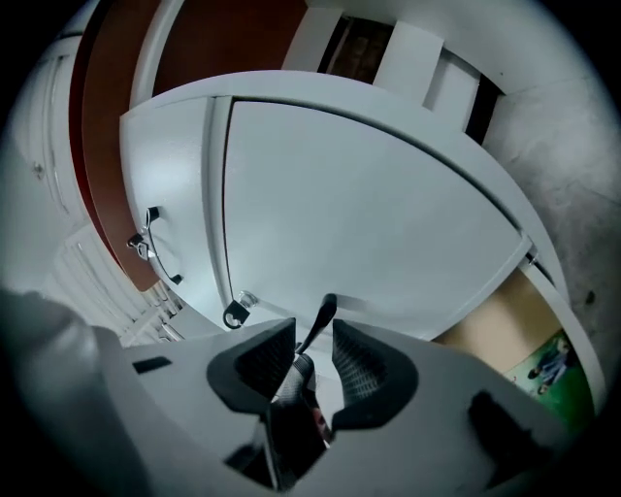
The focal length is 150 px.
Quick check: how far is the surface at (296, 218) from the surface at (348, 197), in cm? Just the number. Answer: 2.8
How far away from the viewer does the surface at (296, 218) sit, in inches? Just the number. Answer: 2.9
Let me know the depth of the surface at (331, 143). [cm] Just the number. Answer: 5.1
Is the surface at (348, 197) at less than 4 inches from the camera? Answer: Yes
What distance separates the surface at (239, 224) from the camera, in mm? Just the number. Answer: 87
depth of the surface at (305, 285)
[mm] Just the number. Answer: 97
